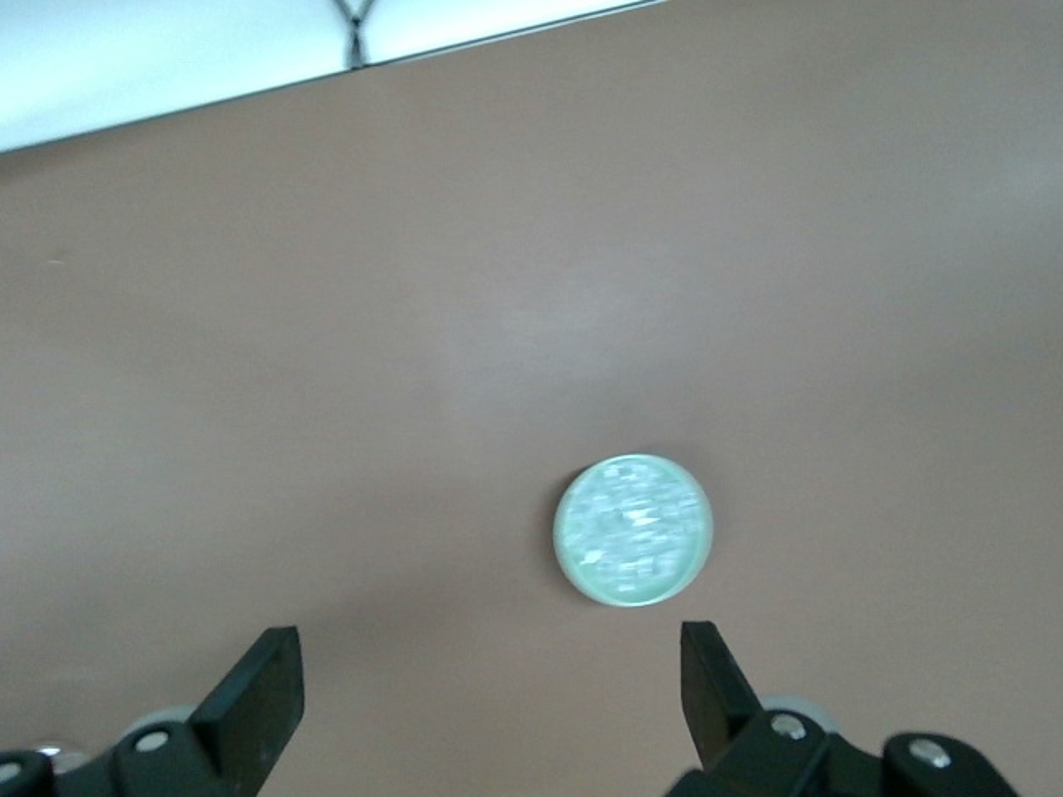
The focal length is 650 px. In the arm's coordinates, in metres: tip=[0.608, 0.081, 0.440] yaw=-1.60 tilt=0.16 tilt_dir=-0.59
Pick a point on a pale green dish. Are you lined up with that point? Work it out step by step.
Pale green dish: at (633, 523)
Going straight down, the gripper lands at: (480, 474)
Error right in the picture ≈ 0.137 m
Error up in the picture ≈ -0.045 m
Picture right, in the arm's axes = (cos(yaw), sin(yaw)) = (cos(-1.60), sin(-1.60)) = (-0.029, -1.000)
Picture up, in the arm's axes = (-sin(yaw), cos(yaw)) = (1.000, -0.029)
Move = error right × picture right + error up × picture up = 0.137 × (-0.029, -1.000) + (-0.045) × (1.000, -0.029) = (-0.049, -0.136) m
Target = tip + move = (0.608, 0.081) + (-0.049, -0.136) = (0.559, -0.055) m
Distance to move = √((-0.049)² + (-0.136)²) = 0.145 m
Lined up (within 0.02 m)? 0.145 ≥ 0.02, so no
